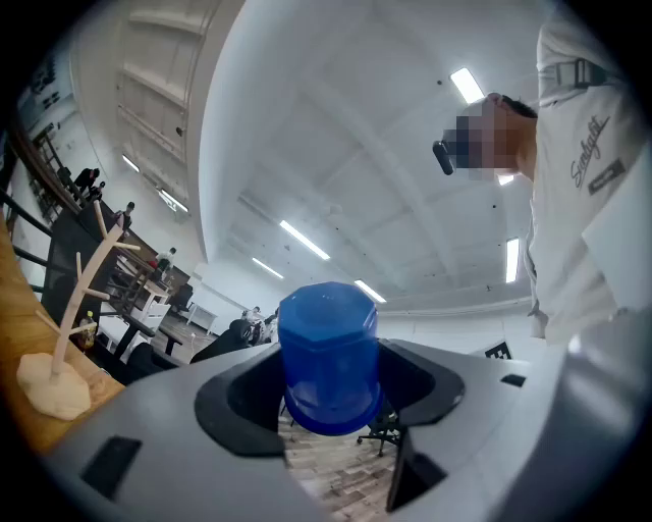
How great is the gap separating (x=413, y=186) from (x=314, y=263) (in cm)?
371.0

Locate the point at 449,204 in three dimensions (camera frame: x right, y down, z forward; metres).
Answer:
(2.253, -1.097, 2.357)

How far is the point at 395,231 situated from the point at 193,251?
21.434 ft

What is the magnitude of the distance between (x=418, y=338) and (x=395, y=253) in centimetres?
292.8

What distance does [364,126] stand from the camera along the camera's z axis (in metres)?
1.846

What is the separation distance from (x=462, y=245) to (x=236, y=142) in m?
4.650

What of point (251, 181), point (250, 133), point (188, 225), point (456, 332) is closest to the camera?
point (250, 133)

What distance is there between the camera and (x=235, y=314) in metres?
5.159

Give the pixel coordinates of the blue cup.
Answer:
(329,355)

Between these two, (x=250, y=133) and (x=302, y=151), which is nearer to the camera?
(x=250, y=133)

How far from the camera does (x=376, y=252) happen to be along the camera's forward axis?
12.972 ft

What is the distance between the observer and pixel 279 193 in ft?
10.571

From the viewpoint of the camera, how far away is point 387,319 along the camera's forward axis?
17.605 ft

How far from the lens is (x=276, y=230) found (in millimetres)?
4331

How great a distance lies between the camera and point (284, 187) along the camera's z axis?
3058 millimetres

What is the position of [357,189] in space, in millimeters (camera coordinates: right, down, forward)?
(529, -1403, 2741)

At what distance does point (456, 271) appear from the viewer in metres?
3.558

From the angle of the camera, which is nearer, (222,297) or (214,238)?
(214,238)
